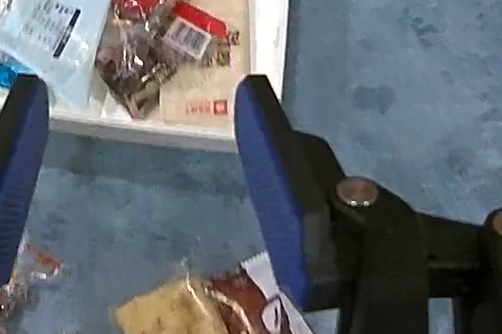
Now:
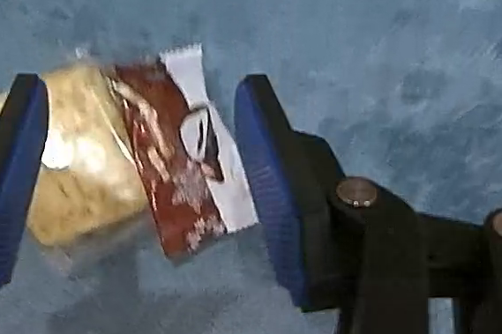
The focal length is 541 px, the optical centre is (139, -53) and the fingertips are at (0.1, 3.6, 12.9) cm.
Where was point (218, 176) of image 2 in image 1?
out of view
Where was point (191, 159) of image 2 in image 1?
out of view
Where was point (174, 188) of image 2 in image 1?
out of view
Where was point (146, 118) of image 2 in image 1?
[237, 313]
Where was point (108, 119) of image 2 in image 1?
[210, 316]
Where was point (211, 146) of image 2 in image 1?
[284, 321]
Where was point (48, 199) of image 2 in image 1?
out of view
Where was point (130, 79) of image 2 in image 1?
[223, 288]
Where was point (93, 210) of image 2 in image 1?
out of view
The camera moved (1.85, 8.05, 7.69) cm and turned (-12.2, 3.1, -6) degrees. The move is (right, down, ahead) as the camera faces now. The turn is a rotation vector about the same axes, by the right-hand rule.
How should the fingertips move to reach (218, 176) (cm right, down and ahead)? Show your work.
Match in image 1: out of view, so can't triangulate
Estimated depth ≈ 20.3 cm
Right of the camera ≈ 3.2 cm
Down from the camera ≈ 9.3 cm
From the fingertips = (right, down, depth) - fingertips = (3.2, 9.3, 20.3) - (0.1, 3.6, 12.9) = (3.1, 5.7, 7.4) cm
Between the fingers? no
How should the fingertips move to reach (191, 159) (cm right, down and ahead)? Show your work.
Match in image 1: out of view, so can't triangulate
Estimated depth ≈ 20.2 cm
Right of the camera ≈ 2.1 cm
Down from the camera ≈ 8.4 cm
From the fingertips = (right, down, depth) - fingertips = (2.1, 8.4, 20.2) - (0.1, 3.6, 12.9) = (2.0, 4.8, 7.3) cm
Between the fingers? no
